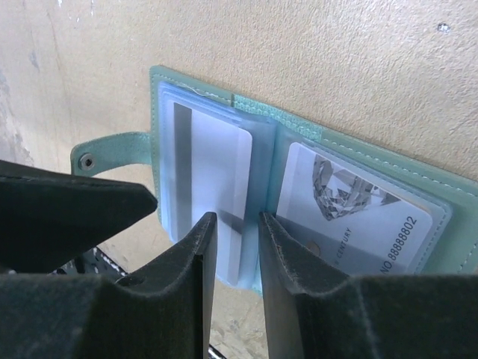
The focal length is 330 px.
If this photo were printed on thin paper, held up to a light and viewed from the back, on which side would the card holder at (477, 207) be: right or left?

left

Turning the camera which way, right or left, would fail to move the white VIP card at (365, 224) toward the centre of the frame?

left

